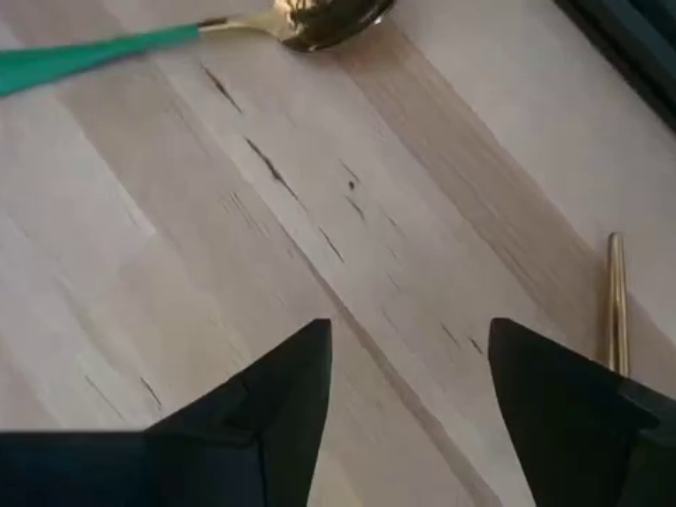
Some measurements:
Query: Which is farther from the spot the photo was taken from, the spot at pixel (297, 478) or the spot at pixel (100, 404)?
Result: I think the spot at pixel (100, 404).
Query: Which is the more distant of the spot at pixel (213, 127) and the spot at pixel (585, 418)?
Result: Probably the spot at pixel (213, 127).
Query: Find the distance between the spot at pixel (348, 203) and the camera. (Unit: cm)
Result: Depth: 18.4 cm.
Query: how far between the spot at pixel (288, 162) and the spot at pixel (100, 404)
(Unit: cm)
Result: Somewhere around 13.0 cm.
